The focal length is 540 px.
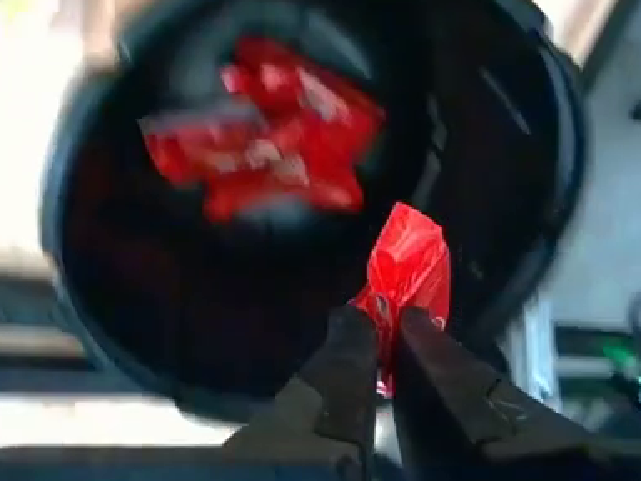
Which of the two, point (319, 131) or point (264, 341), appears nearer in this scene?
point (264, 341)

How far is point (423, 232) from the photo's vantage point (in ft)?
0.367

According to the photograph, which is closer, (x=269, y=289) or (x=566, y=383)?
(x=269, y=289)

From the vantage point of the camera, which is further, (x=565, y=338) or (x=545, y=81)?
(x=565, y=338)

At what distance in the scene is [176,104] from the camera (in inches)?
10.36

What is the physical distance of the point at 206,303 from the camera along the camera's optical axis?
0.238 meters

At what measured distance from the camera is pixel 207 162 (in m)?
0.262

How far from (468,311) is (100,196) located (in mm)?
154

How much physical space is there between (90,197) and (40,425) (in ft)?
0.794

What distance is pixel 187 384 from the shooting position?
7.78 inches

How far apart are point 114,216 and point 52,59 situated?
92 millimetres

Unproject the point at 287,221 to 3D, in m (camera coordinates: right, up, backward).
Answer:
(-0.017, 0.010, -0.294)

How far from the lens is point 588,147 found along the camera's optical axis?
18.4 centimetres

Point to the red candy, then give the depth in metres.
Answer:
(403, 286), 0.106 metres

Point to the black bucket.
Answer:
(112, 333)

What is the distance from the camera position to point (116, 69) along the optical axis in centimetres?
12.7

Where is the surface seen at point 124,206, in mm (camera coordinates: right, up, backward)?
(-81, 14, -224)

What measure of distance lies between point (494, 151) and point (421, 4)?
66 millimetres

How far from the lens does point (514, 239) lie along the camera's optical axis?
220 millimetres
